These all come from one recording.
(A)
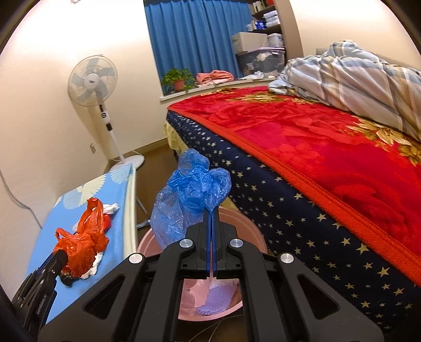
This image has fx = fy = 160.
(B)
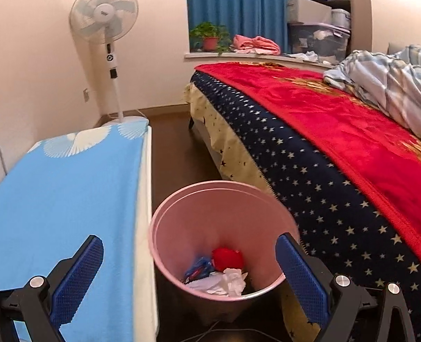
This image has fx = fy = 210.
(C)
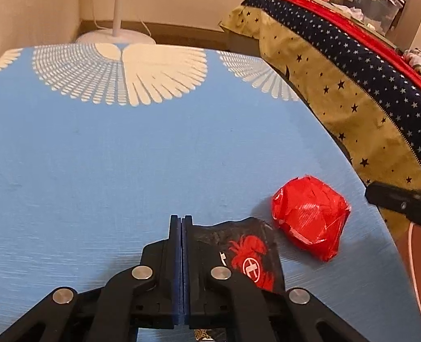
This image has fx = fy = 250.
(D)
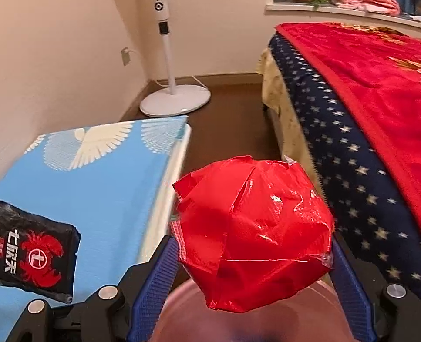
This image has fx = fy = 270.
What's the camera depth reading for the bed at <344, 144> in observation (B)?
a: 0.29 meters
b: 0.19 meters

a

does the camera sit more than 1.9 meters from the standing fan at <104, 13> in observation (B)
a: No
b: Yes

a

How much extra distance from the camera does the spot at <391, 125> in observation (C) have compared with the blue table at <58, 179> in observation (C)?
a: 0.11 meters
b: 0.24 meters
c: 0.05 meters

b

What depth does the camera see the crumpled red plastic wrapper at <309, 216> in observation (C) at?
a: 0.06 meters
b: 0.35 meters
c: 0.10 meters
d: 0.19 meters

d

